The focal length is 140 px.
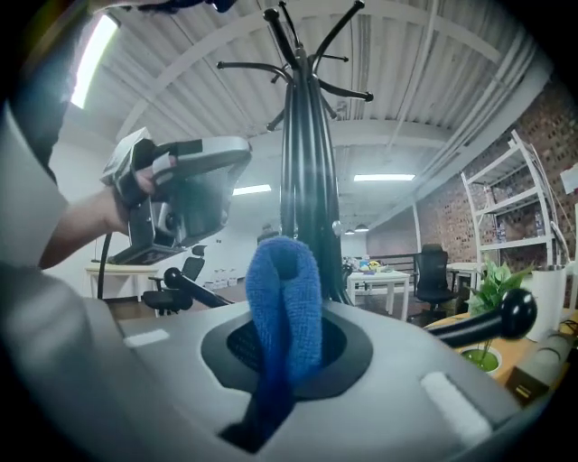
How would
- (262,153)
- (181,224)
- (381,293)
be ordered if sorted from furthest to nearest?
1. (381,293)
2. (262,153)
3. (181,224)

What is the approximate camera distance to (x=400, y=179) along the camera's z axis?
2.136 m

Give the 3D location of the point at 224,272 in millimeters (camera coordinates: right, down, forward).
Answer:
(-2135, 1409, 3949)

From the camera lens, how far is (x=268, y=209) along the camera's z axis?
5.287 metres

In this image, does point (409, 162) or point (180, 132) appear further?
point (409, 162)

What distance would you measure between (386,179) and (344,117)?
1361 mm

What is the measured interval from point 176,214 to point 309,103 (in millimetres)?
218

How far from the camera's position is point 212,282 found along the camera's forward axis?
336.3cm

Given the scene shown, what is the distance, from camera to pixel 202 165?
0.121 metres

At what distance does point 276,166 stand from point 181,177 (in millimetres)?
3230

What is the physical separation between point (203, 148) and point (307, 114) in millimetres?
130

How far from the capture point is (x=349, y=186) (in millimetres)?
3472

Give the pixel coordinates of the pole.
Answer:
(307, 171)

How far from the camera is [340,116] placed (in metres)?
1.653

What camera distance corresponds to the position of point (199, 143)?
0.115 meters

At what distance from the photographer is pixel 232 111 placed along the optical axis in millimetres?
1557

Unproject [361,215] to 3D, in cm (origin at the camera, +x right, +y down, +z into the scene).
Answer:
(260.1, -50.0, 473.5)

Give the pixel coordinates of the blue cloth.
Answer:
[284, 297]

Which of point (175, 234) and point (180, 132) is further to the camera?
point (180, 132)
